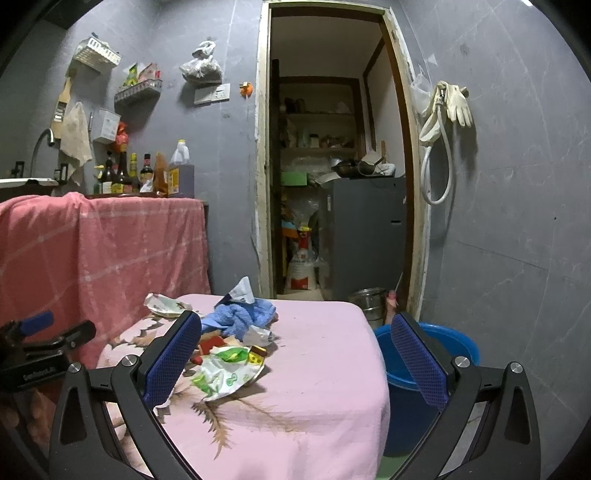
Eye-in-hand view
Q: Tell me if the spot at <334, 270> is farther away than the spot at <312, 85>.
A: no
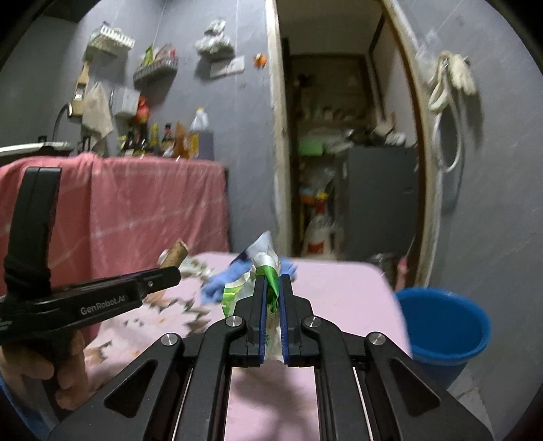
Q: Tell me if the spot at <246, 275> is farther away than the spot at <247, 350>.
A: yes
